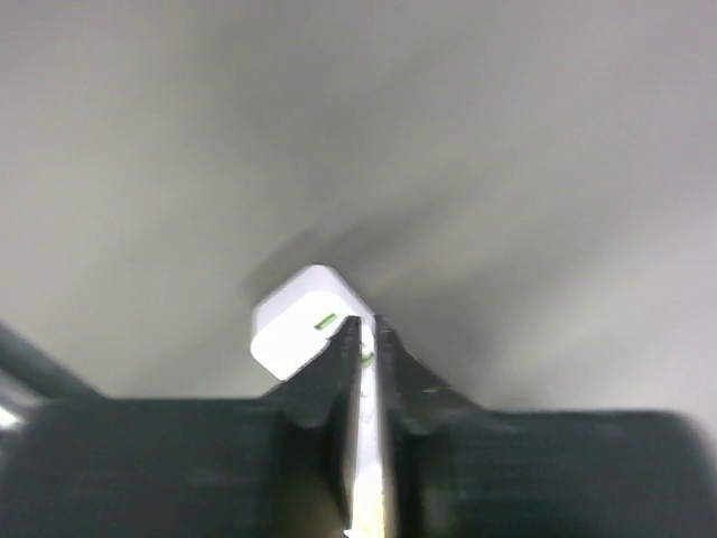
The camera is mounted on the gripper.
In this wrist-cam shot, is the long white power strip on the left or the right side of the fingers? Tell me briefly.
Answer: For the long white power strip, it's left.
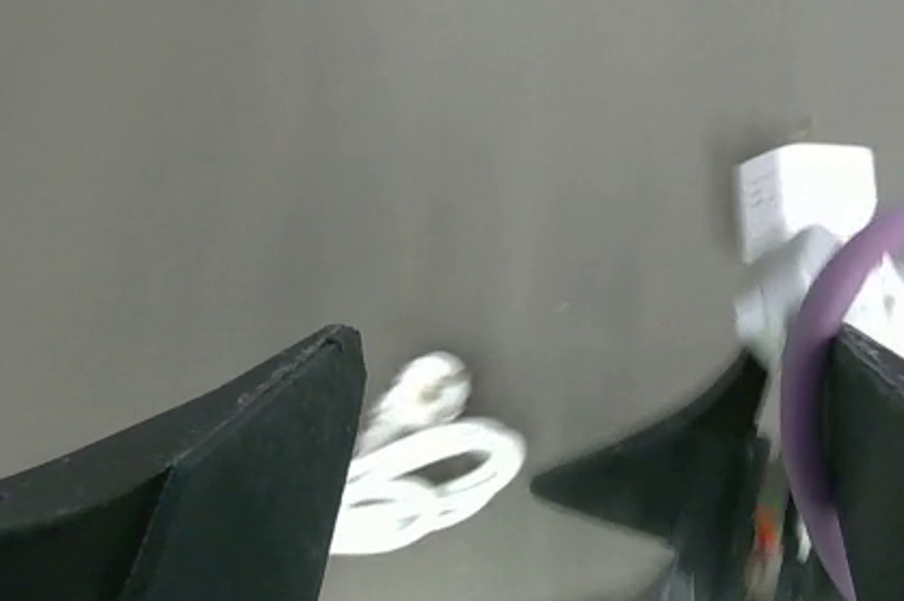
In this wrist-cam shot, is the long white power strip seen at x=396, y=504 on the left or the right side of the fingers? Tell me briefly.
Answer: For the long white power strip seen at x=396, y=504, it's left.
